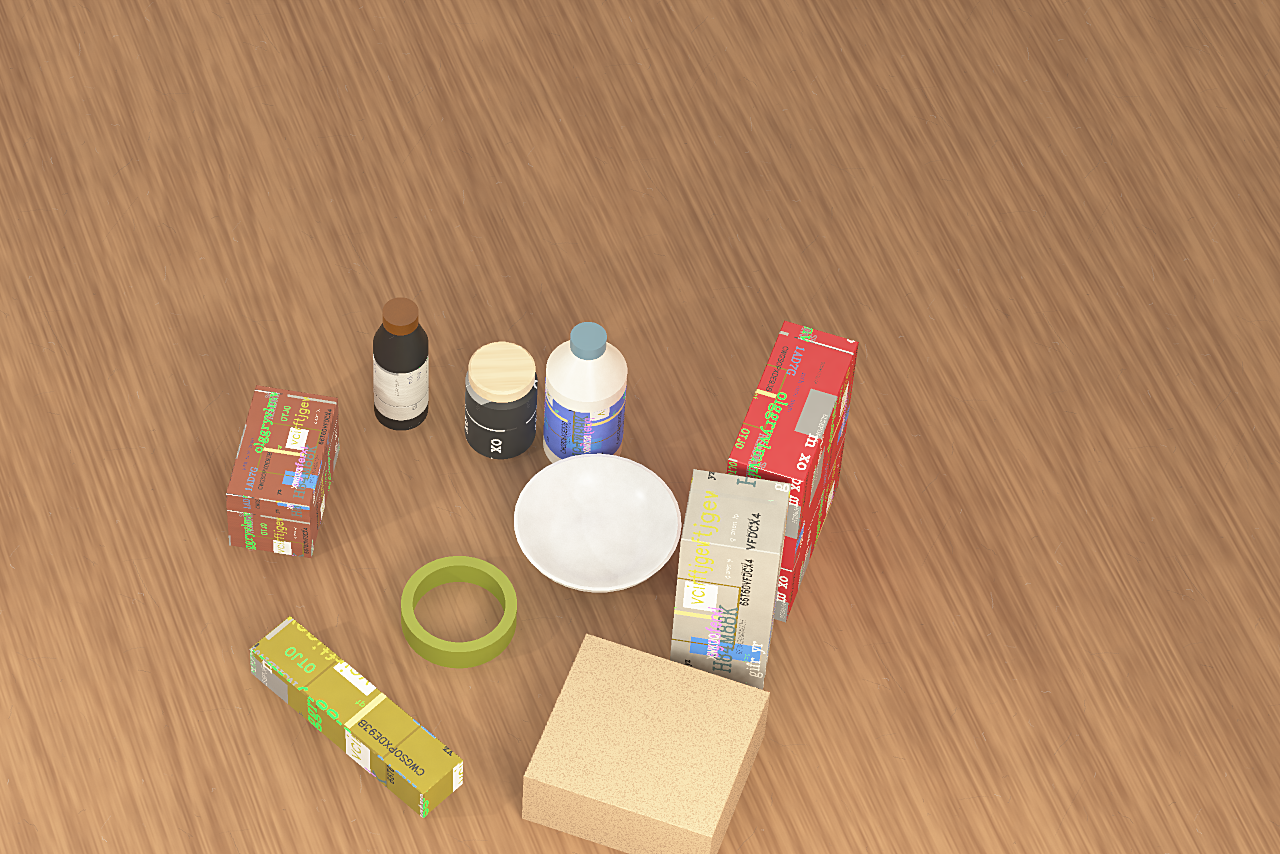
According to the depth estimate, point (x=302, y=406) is 3.30 m from the camera.
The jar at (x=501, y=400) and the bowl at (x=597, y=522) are 0.13 m apart.
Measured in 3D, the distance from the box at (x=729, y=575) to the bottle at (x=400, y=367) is 0.37 m.
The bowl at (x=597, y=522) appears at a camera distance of 3.33 m.
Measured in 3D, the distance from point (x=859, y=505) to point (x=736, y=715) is 0.29 m.
